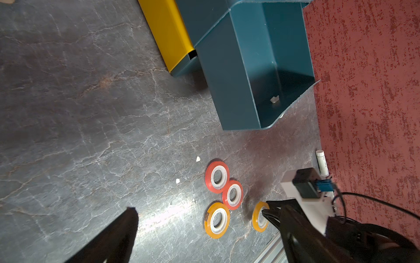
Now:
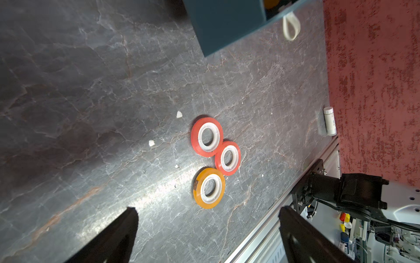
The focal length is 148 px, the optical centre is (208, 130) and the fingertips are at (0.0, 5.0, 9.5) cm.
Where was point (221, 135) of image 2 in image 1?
[228, 175]
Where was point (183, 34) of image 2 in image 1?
[204, 101]
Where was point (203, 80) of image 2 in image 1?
[216, 133]
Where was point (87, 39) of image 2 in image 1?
[146, 110]
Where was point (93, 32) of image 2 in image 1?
[151, 106]
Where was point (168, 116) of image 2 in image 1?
[190, 161]
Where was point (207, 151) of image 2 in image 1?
[217, 188]
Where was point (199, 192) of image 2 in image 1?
[209, 223]
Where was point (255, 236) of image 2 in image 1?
out of view
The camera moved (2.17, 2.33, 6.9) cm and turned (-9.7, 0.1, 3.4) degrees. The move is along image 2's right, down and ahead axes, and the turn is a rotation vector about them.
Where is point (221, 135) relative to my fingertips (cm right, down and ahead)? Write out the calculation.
Same point in image 1: (228, 175)
Lens distortion: small, but non-square pixels can throw off triangulation
Depth ~ 22.8 cm
Right of the camera = (x - centre x) * depth / focal length = (221 - 208) * 22.8 / 148 = 2.0 cm
Down from the camera = (y - centre y) * depth / focal length = (135 - 130) * 22.8 / 148 = 0.8 cm
Offset = (right, down, depth) - fingertips = (2.0, 0.8, 22.8) - (0.0, 5.0, 9.5) = (2.0, -4.2, 13.3) cm
Between the fingers? no
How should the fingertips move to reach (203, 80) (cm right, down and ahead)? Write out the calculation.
Same point in image 1: (216, 133)
Lens distortion: small, but non-square pixels can throw off triangulation
Depth ~ 21.6 cm
Right of the camera ~ -0.8 cm
Down from the camera ~ -6.8 cm
Offset = (right, down, depth) - fingertips = (-0.8, -6.8, 21.6) - (0.0, 5.0, 9.5) = (-0.8, -11.8, 12.1) cm
Between the fingers? no
